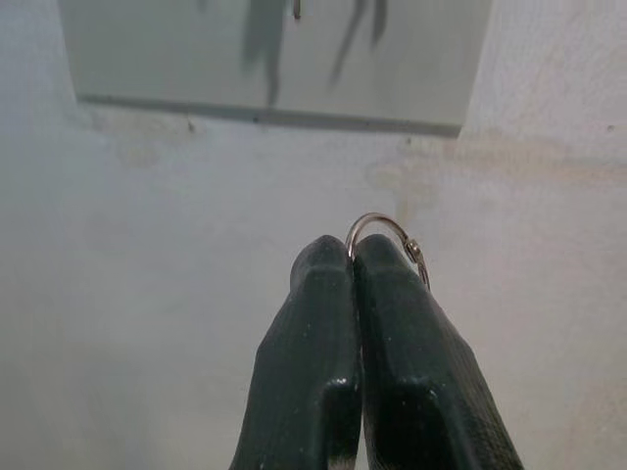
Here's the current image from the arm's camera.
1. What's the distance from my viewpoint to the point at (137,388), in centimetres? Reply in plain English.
Looks like 38.3cm.
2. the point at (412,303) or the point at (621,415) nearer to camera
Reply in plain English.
Going with the point at (412,303).
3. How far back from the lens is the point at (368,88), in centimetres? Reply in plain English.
I'd estimate 19.7cm.
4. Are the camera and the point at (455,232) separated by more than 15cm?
yes
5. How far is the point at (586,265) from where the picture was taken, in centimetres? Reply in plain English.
Around 23.3cm.
